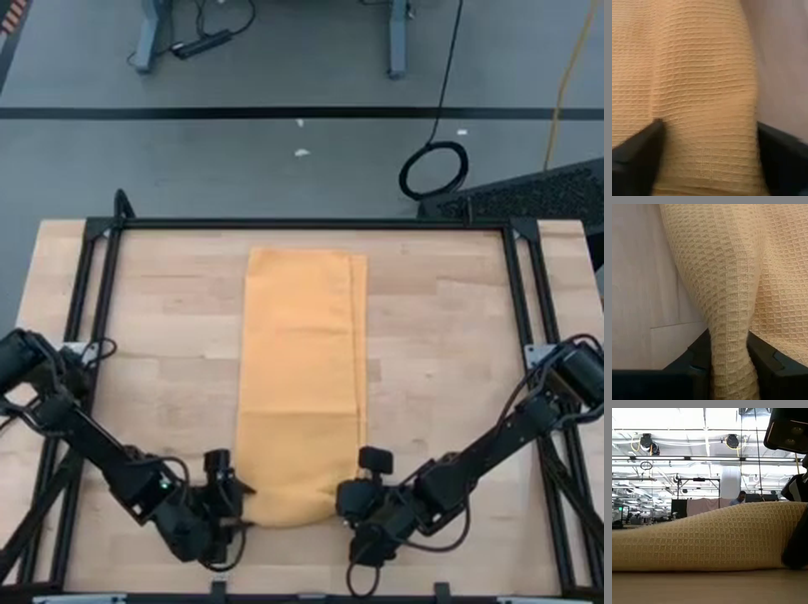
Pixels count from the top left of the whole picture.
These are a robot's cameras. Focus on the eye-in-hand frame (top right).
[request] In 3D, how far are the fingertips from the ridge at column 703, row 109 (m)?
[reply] 0.017 metres
